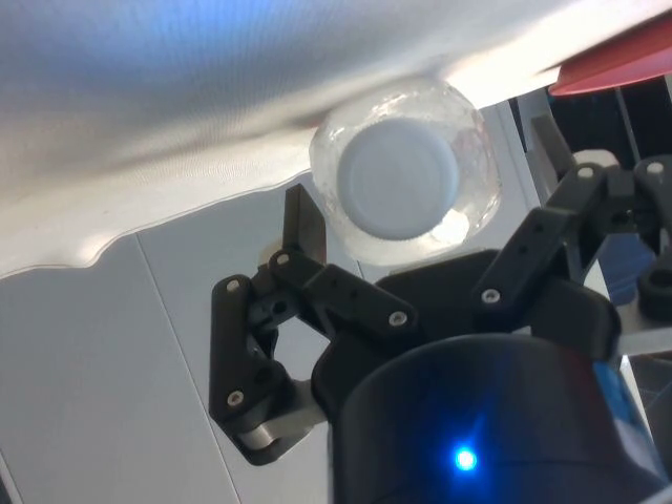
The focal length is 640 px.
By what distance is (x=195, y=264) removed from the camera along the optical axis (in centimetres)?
116.7

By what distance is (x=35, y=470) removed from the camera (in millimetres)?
1132

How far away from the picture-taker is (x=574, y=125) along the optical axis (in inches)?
83.08

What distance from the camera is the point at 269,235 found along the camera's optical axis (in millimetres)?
1180

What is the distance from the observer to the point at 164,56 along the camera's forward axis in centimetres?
9.5

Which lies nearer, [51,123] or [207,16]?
[207,16]

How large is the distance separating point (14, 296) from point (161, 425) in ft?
1.12

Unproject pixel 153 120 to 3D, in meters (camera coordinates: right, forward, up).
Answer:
(-0.039, 0.138, 0.031)

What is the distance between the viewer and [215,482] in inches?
47.41

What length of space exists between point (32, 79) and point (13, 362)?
1.18m

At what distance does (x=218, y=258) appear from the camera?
3.847 ft

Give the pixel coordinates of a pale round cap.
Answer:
[400,175]

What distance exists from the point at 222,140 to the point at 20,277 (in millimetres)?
1053

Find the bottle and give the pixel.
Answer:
(463, 185)

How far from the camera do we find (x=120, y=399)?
1.16 m

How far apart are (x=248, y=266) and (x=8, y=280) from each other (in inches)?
16.14

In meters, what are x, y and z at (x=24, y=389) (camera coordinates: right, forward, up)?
(-0.548, 1.127, -0.219)

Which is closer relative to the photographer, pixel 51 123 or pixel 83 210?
pixel 51 123

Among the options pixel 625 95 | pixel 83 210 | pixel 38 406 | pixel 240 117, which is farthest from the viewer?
pixel 625 95
